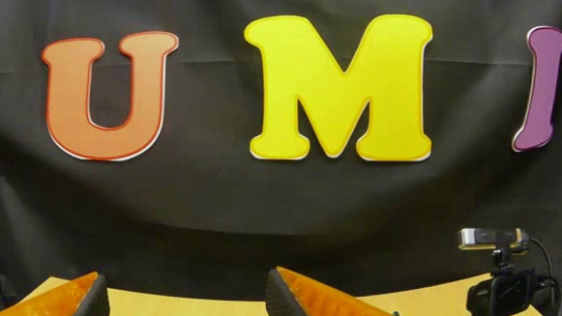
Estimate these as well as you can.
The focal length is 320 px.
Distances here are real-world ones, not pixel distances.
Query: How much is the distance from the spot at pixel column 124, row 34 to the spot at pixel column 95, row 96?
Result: Approximately 15.7 cm.
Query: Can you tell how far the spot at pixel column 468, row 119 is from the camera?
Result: Approximately 56.2 cm.
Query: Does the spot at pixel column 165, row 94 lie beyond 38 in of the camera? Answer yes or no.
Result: No.
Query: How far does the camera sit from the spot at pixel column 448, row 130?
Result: Approximately 57.8 cm.
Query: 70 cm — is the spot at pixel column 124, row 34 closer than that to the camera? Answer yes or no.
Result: Yes.
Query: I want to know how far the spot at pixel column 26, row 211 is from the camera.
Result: Approximately 54.0 cm.
